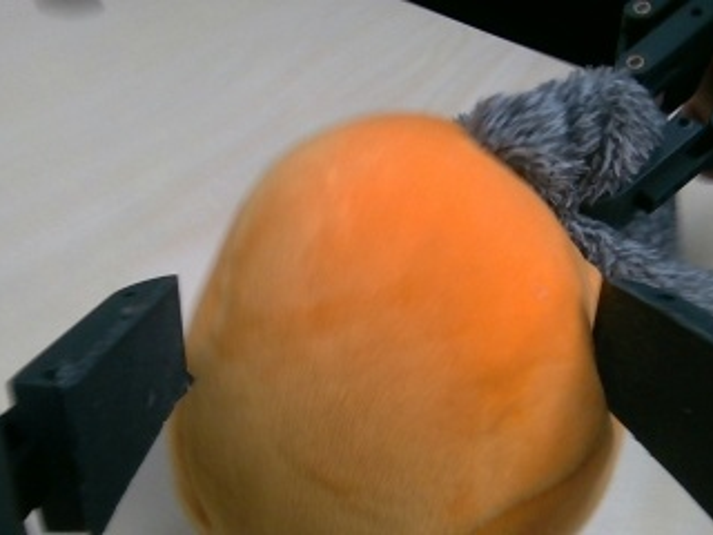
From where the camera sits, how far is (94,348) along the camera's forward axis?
0.217 feet

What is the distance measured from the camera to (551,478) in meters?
0.09

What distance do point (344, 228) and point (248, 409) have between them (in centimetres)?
4.1

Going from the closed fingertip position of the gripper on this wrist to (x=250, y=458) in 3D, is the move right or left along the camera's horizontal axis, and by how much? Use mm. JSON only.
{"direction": "left", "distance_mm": 27}

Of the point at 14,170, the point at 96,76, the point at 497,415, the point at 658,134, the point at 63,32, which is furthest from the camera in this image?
the point at 63,32

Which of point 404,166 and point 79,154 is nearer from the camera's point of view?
point 404,166

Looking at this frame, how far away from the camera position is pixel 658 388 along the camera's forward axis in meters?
0.08

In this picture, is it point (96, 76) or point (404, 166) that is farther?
point (96, 76)

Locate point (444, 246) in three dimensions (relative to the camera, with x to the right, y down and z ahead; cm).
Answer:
(1.8, -0.4, 9.9)

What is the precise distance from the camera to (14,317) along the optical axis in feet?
0.60

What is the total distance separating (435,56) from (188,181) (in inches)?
10.14

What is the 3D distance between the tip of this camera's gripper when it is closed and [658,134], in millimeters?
92

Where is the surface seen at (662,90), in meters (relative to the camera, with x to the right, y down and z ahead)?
(0.103, -0.059, 0.164)

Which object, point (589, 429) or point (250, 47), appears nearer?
point (589, 429)

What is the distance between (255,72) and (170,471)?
275 mm

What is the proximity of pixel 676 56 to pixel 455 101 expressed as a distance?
21.9 cm

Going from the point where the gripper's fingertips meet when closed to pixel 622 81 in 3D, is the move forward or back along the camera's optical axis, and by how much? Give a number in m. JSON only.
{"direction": "forward", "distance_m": 0.021}

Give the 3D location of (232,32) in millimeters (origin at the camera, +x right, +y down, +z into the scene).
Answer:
(-97, -185, 376)

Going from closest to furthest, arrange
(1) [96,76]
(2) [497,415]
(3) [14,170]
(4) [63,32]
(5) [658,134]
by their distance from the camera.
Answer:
1. (2) [497,415]
2. (5) [658,134]
3. (3) [14,170]
4. (1) [96,76]
5. (4) [63,32]

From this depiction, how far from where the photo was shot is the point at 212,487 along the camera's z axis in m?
0.10

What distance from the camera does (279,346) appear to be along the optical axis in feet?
0.32

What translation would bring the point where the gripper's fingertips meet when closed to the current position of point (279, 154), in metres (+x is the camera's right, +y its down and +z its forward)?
(-0.051, -0.073, 0.168)

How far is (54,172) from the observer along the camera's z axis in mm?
239

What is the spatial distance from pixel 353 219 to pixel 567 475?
0.215 ft

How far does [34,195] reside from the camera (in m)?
0.23

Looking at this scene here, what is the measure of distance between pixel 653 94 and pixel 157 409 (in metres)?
0.17

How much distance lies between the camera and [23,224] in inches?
8.45
